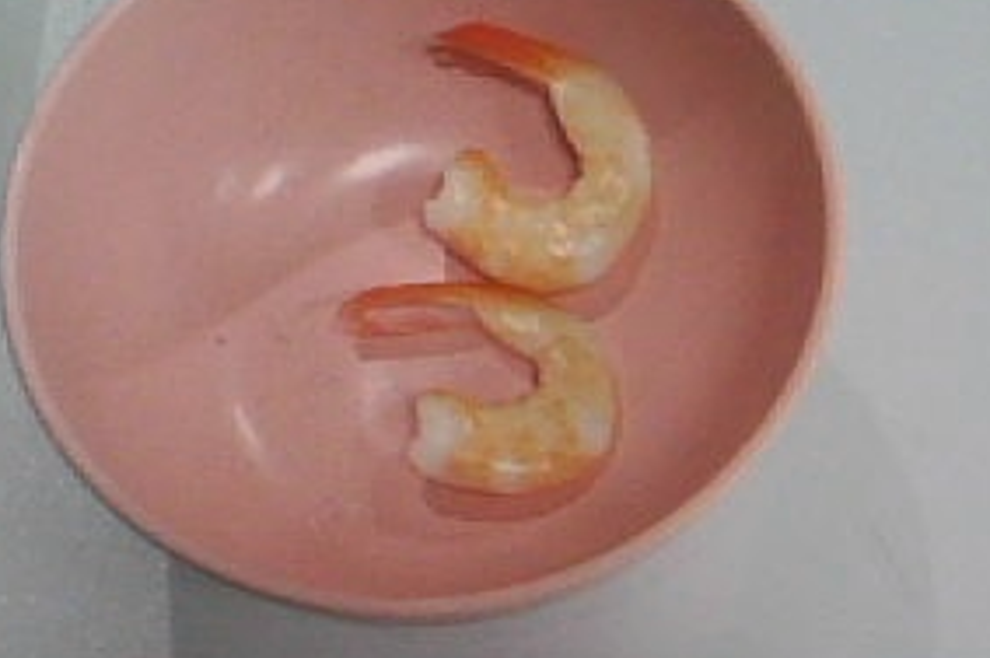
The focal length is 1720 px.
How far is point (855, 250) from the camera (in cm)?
33.5
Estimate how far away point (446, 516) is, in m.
0.30
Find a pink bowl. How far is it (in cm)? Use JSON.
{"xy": [250, 131], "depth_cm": 32.2}
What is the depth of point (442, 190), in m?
0.33
